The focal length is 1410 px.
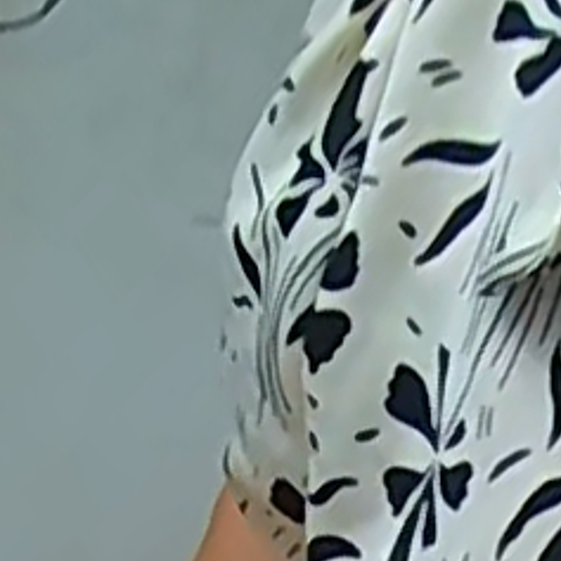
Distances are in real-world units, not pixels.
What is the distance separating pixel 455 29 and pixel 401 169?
0.090 ft

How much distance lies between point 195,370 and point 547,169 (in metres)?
1.642

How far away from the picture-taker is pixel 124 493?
1.852 metres

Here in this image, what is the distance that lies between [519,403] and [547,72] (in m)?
0.059

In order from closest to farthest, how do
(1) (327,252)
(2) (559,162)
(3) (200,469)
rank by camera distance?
(2) (559,162) → (1) (327,252) → (3) (200,469)

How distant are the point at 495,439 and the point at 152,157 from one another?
4.477 ft

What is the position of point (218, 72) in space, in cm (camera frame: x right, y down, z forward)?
(-7.0, -23.3, 159.9)

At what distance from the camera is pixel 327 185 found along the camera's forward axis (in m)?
0.273

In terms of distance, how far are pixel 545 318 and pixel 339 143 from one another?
6.0 centimetres

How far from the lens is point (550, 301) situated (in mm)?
238

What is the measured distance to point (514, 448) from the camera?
235 millimetres

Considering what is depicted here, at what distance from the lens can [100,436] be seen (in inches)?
70.06

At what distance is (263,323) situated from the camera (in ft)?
0.922

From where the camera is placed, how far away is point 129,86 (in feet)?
4.876

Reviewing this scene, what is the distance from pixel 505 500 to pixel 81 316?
1433mm

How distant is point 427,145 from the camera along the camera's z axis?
0.872 feet

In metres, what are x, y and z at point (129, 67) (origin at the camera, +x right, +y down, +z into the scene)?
(-0.158, -0.220, 1.473)

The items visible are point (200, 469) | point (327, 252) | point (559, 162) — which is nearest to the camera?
point (559, 162)

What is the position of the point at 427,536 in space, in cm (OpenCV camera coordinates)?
(2.6, 4.5, 24.6)

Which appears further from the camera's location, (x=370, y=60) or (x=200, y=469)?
(x=200, y=469)

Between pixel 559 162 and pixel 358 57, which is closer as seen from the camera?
pixel 559 162

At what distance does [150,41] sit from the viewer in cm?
148.9
